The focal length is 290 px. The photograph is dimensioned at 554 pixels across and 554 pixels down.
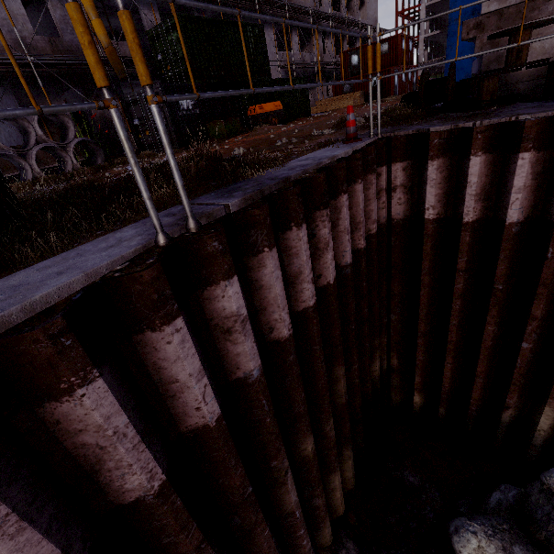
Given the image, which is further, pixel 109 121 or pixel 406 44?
pixel 406 44

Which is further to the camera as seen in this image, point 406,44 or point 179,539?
point 406,44

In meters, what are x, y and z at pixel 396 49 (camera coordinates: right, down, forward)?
(11.39, -21.62, 27.96)

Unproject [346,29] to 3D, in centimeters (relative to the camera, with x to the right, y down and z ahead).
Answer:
(825, -2952, 3497)

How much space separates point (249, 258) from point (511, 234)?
386 centimetres

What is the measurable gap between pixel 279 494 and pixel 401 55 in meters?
36.5

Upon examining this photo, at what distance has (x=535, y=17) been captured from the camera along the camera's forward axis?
5.06 m

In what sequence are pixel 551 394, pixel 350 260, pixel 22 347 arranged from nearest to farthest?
pixel 22 347 → pixel 350 260 → pixel 551 394

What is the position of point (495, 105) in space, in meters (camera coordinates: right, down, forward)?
(3.43, -2.68, 4.62)

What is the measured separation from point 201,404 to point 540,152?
4.66 meters

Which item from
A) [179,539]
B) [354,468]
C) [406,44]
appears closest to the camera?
[179,539]

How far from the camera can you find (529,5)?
5036 millimetres

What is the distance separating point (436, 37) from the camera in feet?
167

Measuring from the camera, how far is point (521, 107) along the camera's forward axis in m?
4.45

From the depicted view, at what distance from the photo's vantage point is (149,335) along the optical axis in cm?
166

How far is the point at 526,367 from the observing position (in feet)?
15.9

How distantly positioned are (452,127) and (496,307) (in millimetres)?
2809

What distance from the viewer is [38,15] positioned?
15.6m

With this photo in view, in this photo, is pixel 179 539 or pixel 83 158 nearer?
pixel 179 539

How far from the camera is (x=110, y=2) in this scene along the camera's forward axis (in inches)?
678

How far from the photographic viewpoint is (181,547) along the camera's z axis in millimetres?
2059

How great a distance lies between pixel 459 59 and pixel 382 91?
29760 mm

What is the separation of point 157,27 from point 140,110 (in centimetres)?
425
